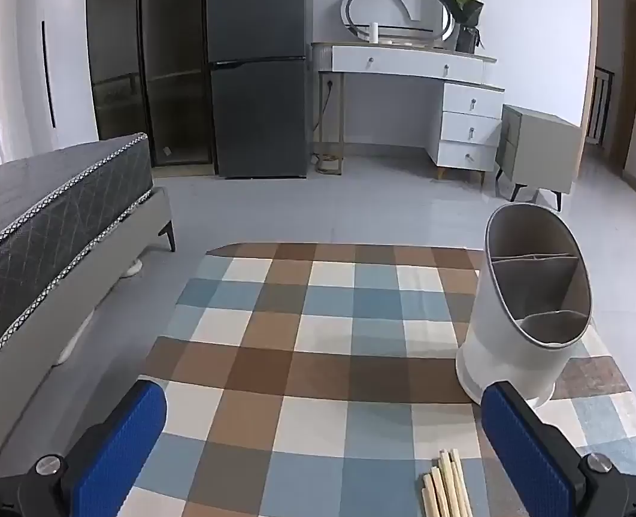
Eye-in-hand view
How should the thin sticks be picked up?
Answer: Gently, gripped around the middle
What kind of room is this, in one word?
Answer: Bedroom
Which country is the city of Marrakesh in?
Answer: Marrakesh is in Morocco.
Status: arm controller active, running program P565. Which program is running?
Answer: Program P565
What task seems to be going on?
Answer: Putting sticks into a divided holder
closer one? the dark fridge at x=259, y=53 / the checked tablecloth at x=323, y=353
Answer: The checked tablecloth.
